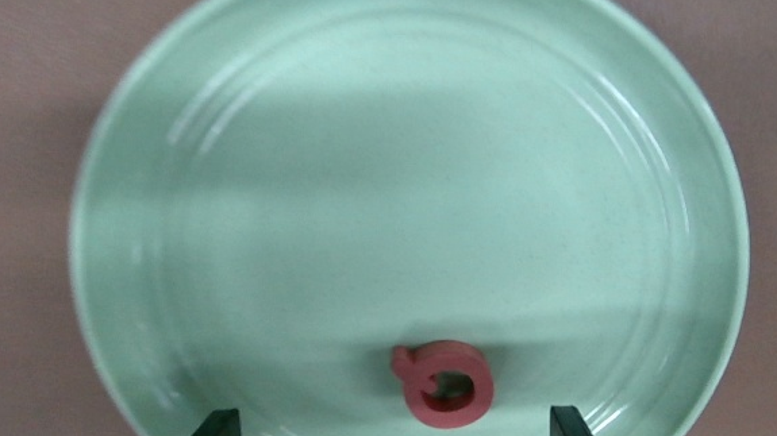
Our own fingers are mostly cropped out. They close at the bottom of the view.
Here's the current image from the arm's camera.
fingers to the light green plate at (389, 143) how far
Measure in m.
0.085
